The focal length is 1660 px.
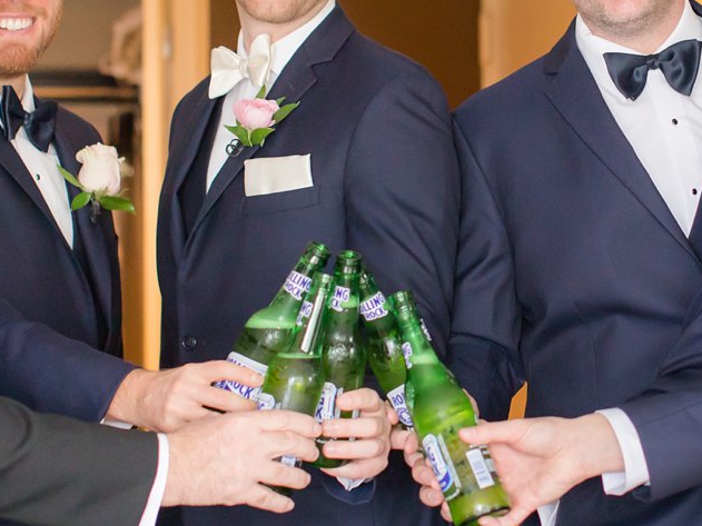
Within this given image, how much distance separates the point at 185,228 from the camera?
9.56 ft

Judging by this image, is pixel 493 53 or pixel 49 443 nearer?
pixel 49 443

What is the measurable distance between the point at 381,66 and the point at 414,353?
0.57 m

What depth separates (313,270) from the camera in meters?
2.50

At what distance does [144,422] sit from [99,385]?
4.8 inches

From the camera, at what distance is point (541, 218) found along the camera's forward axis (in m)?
2.84

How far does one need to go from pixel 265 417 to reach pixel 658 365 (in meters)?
0.70

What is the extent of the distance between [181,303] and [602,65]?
86cm

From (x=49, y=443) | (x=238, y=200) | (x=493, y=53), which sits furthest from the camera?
(x=493, y=53)

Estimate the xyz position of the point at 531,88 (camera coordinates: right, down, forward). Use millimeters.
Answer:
(323, -313, 2961)

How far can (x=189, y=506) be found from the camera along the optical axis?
2.78 metres

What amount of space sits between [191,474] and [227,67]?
79 centimetres

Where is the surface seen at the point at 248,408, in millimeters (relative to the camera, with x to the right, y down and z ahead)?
(-152, 218, 2518)

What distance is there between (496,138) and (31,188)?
83 cm

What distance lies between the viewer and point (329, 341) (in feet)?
8.49

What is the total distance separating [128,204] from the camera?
3.12 meters

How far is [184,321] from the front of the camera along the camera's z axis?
2828 mm

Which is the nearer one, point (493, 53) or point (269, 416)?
point (269, 416)

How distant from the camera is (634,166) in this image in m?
2.79

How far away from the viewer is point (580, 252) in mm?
2788

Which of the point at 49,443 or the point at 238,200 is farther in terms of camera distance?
the point at 238,200

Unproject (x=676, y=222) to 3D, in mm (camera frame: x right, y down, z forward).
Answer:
(545, -67, 2751)

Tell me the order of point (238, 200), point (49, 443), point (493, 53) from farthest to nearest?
point (493, 53) → point (238, 200) → point (49, 443)
